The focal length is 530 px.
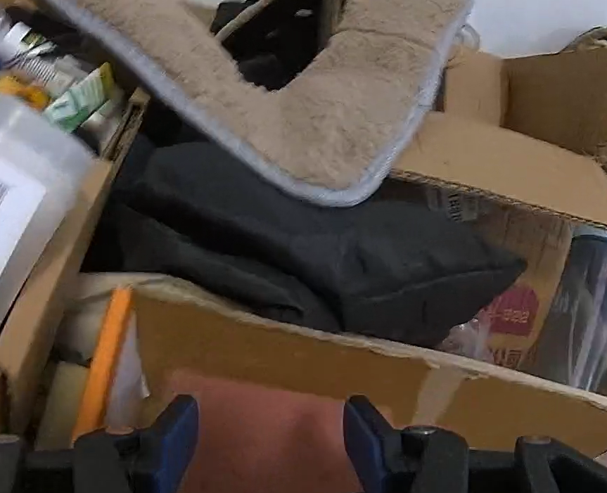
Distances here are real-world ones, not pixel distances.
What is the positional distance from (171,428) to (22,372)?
0.199ft

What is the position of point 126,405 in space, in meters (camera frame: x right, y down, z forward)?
(-0.061, 0.055, 0.169)

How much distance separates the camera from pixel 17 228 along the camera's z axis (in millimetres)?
136

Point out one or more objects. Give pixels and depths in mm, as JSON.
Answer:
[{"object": "pink cloth", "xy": [273, 453], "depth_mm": 193}]

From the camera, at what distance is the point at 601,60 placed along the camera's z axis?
0.414 m

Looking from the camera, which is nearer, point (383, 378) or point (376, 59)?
point (383, 378)

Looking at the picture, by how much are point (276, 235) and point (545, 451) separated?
0.567ft

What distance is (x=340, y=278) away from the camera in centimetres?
24.3

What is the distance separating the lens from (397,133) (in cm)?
30.6

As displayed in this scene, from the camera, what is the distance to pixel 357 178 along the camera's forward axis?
0.889ft

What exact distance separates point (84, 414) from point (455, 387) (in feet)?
0.555

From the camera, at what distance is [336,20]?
387 millimetres

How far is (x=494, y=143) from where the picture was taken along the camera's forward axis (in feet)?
1.168

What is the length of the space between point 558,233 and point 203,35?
0.316 meters

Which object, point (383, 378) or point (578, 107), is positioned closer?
point (383, 378)

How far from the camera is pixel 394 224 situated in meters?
0.261

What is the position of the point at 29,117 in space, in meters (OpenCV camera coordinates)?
(-0.082, -0.040, 0.140)

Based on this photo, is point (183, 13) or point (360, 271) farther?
point (183, 13)
